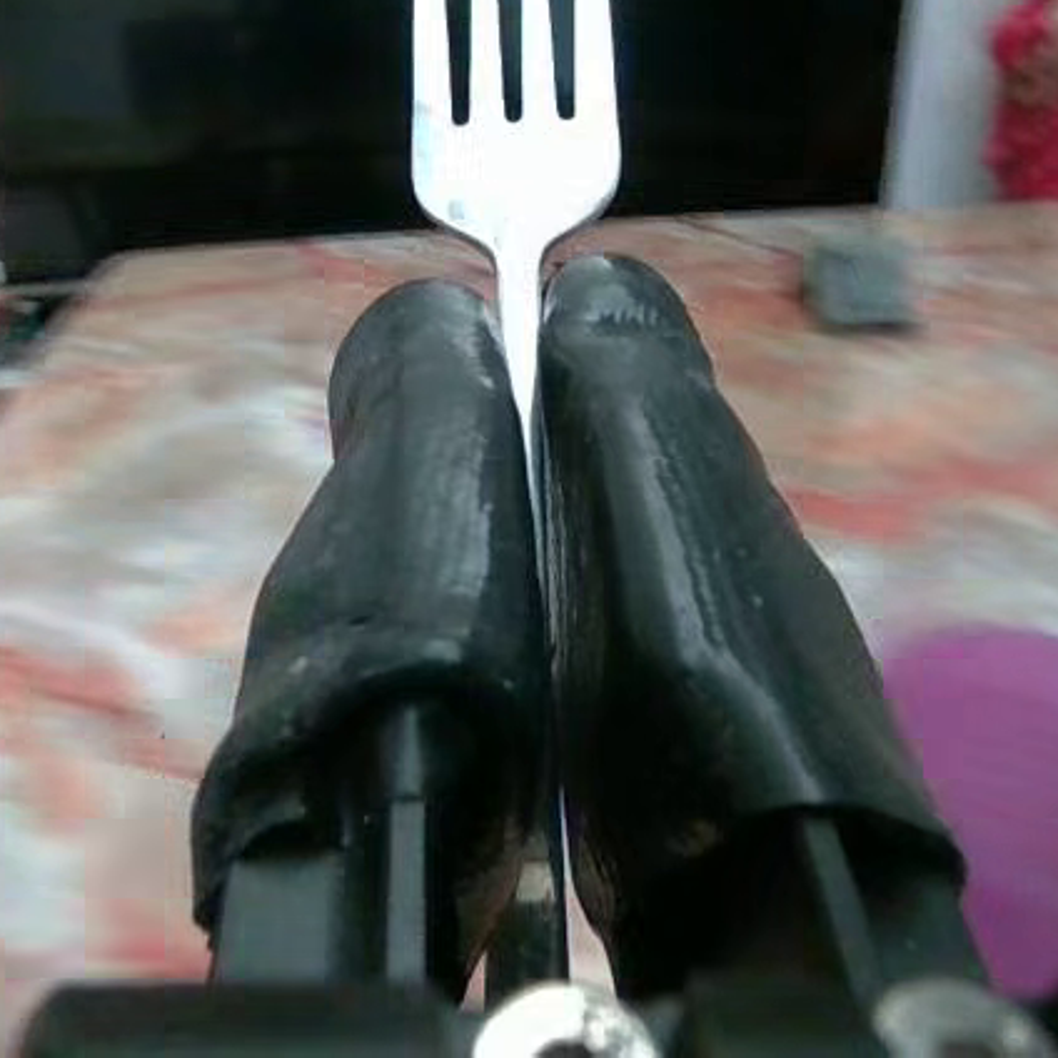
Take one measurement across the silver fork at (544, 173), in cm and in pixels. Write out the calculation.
Physical span ≈ 2.2 cm
Edge pixels: (412, 173), (617, 173)
Apparent span = 617 − 412 = 205 px
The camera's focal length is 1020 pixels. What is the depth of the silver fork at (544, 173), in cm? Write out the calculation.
Distance from the camera = focal length × physical span / apparent span = 1020 × 2.2 / 205 = 10.9 cm
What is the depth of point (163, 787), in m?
0.32
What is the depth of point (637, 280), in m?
0.10
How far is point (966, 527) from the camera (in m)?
0.45
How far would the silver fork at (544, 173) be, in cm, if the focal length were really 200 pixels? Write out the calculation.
Distance from the camera = focal length × physical span / apparent span = 200 × 2.2 / 205 = 2.1 cm
